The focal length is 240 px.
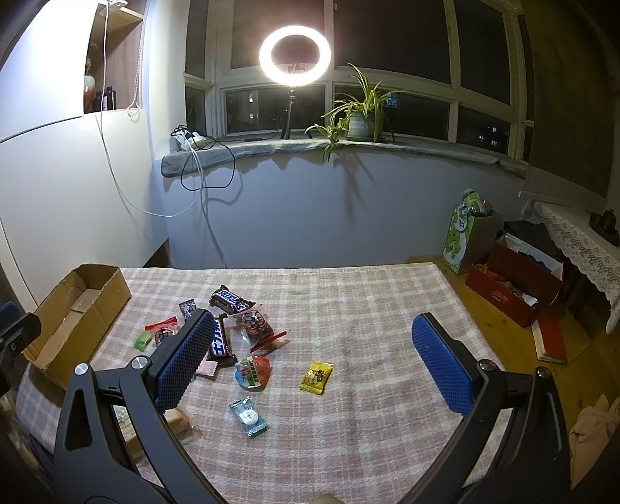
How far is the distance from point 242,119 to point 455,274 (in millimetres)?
1453

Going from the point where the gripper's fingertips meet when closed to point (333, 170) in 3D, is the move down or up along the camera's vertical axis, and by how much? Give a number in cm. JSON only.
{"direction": "up", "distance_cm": 27.7}

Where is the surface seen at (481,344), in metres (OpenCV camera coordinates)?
(0.248, 0.145, 0.260)

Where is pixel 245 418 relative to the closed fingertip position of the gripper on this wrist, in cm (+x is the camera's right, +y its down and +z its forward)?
(-7.0, 14.5, 6.6)

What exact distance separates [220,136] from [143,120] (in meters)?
0.778

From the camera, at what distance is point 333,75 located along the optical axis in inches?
46.12

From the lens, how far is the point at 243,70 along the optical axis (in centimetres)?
113.3

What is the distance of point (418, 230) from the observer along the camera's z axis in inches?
33.24

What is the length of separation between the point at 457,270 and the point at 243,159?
85.8 cm

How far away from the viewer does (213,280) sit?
1.352ft

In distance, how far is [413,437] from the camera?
17.0 cm

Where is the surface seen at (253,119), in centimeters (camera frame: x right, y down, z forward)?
(-36.7, -79.4, 133.8)

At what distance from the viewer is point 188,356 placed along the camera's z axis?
7.7 cm

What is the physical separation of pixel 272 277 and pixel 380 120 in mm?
592

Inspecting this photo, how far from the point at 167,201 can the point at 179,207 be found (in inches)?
2.22

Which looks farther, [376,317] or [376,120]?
[376,120]

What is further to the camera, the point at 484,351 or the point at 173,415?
the point at 484,351

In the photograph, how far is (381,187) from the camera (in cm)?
76.9

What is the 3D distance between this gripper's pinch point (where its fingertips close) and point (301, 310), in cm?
23.3

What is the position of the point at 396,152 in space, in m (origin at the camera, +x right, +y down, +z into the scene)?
(0.280, -0.306, 0.713)

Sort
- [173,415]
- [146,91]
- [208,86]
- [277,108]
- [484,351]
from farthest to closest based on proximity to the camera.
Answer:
[277,108]
[208,86]
[146,91]
[484,351]
[173,415]

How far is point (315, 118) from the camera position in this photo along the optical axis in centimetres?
134.1

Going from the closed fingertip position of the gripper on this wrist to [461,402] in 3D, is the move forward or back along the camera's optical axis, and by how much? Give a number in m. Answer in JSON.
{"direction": "back", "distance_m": 0.074}

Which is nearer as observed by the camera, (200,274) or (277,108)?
(200,274)

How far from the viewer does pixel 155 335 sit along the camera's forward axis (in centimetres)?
28.8

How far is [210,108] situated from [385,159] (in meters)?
1.139

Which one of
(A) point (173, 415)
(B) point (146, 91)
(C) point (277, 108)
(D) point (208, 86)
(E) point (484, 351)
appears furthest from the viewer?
(C) point (277, 108)
